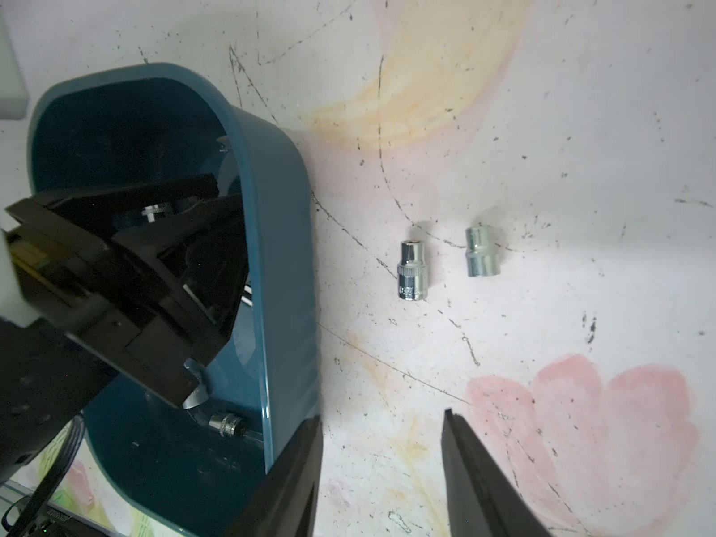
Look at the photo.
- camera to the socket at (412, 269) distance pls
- Roughly 157 mm from the viewpoint.
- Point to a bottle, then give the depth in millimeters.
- I can't tell, because I don't see any bottle.
